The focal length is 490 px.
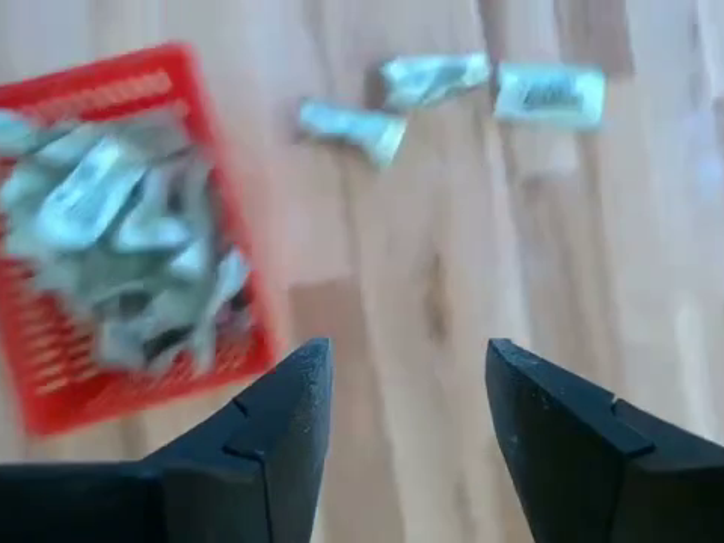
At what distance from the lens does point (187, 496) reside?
1.61 inches

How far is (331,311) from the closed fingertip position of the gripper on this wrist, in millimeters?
166

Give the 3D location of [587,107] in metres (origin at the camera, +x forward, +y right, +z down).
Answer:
(0.281, 0.131, -0.095)

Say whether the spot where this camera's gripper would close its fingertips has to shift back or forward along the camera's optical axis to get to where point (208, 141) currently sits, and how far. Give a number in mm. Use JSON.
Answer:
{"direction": "forward", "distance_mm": 110}

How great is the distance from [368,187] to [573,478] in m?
0.221

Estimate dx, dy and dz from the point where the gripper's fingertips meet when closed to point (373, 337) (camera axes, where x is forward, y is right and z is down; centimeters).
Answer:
(16.4, -0.6, 1.8)

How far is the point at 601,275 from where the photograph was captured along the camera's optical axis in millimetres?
280

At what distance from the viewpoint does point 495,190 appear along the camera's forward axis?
278 mm

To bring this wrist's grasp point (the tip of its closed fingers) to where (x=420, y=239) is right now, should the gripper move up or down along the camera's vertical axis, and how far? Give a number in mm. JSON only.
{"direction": "up", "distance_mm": 37}

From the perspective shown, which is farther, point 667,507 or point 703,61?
point 703,61

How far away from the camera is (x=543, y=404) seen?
0.078 metres

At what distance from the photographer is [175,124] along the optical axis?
0.799 ft

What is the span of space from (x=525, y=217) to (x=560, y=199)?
0.92 inches

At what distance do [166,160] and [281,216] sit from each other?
6.5cm

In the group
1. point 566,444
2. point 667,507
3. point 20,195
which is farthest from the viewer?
point 20,195

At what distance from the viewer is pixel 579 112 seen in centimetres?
28.1

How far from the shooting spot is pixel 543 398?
78 millimetres

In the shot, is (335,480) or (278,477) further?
(335,480)

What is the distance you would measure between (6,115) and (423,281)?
213 mm

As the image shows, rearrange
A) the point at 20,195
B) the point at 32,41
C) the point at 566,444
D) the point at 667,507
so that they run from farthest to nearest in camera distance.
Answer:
the point at 32,41, the point at 20,195, the point at 566,444, the point at 667,507

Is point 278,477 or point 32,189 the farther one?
point 32,189

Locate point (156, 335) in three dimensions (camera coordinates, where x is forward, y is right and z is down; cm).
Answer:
(23.9, -10.0, 3.1)

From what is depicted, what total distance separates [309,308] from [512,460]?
190 mm

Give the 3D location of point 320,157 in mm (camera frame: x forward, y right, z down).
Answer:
(274, -23, -64)

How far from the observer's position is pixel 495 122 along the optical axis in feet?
0.917

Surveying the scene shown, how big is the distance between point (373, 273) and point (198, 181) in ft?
0.340

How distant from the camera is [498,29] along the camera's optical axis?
28.1 cm
